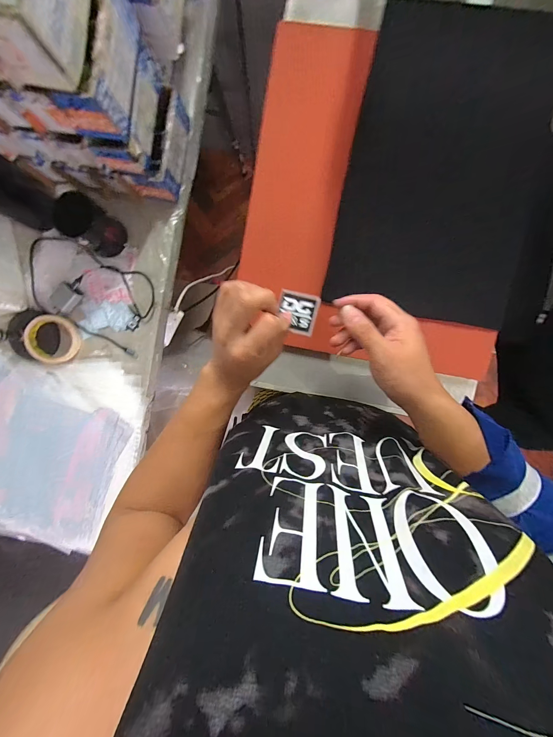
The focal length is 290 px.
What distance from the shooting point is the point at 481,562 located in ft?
0.572

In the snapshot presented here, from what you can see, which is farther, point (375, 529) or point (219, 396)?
point (219, 396)

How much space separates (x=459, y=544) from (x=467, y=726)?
0.278 ft

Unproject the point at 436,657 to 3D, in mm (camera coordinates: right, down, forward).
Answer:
(75, 136, 135)

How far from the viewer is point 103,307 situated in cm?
61.5

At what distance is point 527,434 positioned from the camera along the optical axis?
550 mm

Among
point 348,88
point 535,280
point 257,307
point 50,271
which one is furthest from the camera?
point 50,271

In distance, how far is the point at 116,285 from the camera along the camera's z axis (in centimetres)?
59.7

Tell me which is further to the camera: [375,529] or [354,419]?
[354,419]

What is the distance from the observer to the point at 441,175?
1.676 feet

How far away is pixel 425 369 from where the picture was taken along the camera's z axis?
27.7cm

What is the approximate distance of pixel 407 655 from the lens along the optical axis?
136mm

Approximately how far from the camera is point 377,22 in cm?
41.8

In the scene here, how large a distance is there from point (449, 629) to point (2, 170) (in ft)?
2.706

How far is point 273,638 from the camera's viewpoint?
0.141 metres

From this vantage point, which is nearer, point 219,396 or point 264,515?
point 264,515

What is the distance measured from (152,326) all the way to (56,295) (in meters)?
0.201

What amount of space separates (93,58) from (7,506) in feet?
2.788

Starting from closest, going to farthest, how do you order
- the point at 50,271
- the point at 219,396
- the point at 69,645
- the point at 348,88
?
the point at 69,645, the point at 219,396, the point at 348,88, the point at 50,271

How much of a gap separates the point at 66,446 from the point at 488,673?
747 mm

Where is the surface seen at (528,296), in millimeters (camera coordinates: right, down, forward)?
(439, -126, 501)

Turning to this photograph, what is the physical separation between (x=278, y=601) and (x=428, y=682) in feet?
0.241

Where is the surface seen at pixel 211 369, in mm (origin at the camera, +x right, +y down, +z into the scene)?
(-77, 2, 339)
